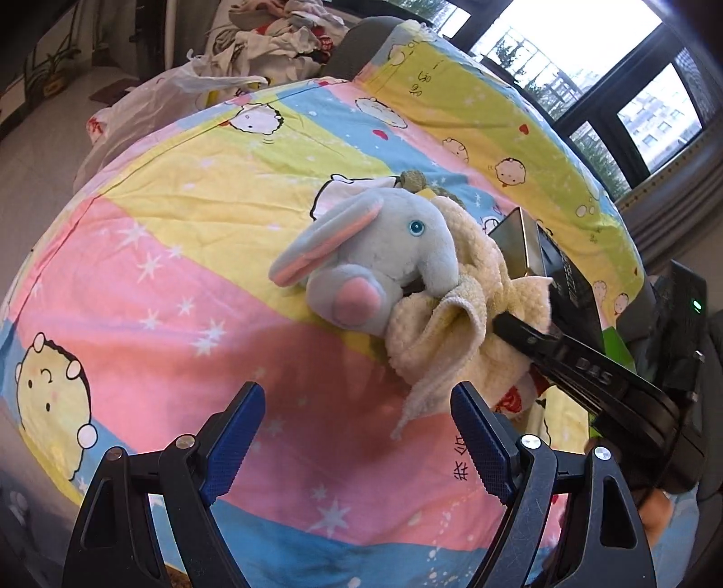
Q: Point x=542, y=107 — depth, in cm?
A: Approx. 79.1 cm
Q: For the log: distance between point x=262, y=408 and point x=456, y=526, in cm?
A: Approx. 16.5 cm
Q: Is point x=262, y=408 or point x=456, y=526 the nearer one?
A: Point x=262, y=408
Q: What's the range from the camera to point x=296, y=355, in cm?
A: Approx. 16.5 cm
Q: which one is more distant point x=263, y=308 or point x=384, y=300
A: Point x=263, y=308
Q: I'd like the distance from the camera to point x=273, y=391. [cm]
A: Approx. 14.9 cm
